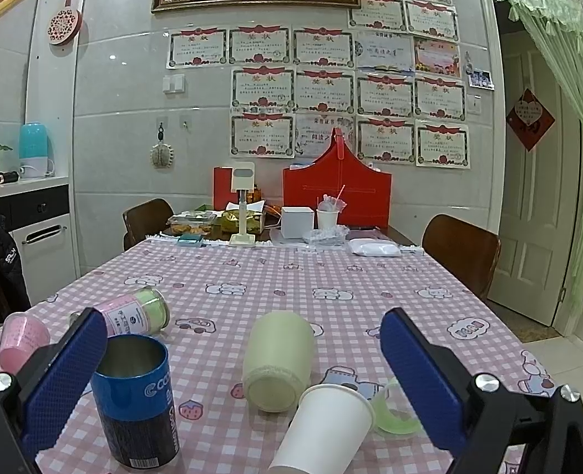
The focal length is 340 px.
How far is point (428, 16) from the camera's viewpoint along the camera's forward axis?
4.226ft

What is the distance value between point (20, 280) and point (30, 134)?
2.669 feet

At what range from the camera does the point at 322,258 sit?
0.885 meters

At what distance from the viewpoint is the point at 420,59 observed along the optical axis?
134.1 centimetres

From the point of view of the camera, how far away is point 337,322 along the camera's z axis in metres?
0.552

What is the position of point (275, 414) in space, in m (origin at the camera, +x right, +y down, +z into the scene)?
(-0.011, 0.190, 0.331)

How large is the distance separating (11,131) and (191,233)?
1285 millimetres

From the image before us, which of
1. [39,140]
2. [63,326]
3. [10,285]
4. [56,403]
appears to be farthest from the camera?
[39,140]

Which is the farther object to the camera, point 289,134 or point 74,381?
point 289,134

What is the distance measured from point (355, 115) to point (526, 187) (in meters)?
1.532

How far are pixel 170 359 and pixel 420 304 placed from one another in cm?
45.3

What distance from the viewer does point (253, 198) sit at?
1372mm

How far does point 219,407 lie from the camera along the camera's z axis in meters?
0.335

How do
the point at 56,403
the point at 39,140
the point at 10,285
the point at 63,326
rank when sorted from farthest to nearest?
the point at 39,140
the point at 10,285
the point at 63,326
the point at 56,403

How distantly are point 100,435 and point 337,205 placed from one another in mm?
954

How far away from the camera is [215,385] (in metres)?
0.371

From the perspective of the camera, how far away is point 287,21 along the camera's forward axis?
131.1cm

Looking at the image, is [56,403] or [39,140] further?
[39,140]

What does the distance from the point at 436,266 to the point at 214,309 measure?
0.578 meters

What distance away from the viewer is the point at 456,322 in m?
0.542

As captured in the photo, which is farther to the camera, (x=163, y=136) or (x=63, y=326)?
(x=163, y=136)

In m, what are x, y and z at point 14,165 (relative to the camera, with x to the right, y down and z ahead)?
(-1.347, -0.336, 1.254)

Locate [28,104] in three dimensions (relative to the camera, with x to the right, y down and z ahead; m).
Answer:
(-1.395, -0.705, 1.341)
